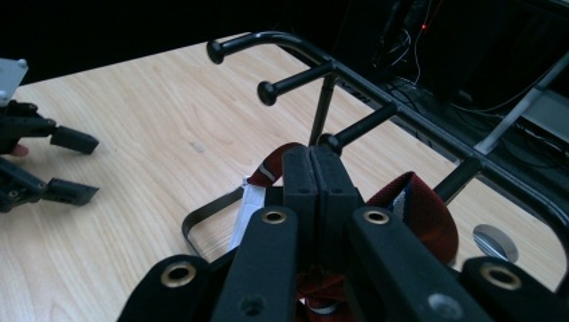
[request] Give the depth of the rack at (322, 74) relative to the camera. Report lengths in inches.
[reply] 6.4 in
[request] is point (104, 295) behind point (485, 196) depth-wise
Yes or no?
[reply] no
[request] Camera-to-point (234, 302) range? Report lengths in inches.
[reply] 1.9 in
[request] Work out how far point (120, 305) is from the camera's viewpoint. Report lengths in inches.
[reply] 9.3 in
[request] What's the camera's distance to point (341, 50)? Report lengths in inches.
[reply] 63.0 in
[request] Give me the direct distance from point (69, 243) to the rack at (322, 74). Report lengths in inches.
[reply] 10.6 in
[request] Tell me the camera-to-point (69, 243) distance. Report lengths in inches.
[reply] 10.4 in
